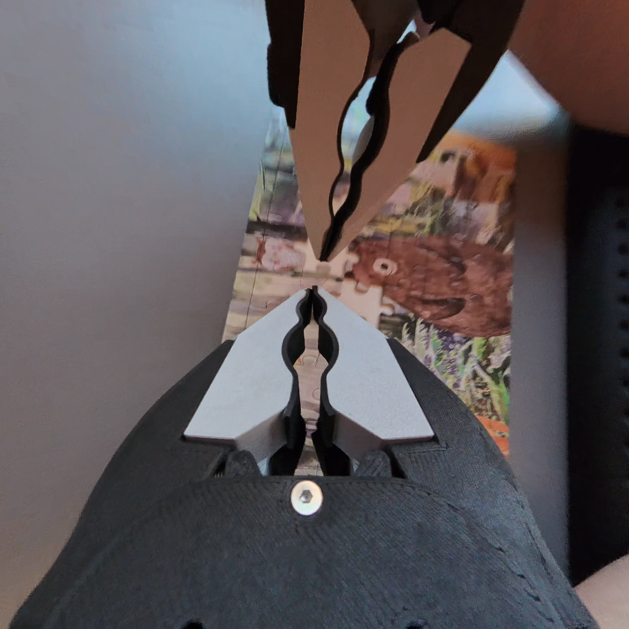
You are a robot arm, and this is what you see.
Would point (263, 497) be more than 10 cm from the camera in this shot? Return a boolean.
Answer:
false
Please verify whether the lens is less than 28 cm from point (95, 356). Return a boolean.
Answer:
true
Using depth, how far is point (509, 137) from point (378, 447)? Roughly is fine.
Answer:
31 cm
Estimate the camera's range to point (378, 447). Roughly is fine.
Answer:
6 cm
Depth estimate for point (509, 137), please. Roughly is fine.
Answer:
24 cm
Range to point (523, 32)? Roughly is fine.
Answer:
18 cm
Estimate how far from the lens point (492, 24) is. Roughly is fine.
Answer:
9 cm
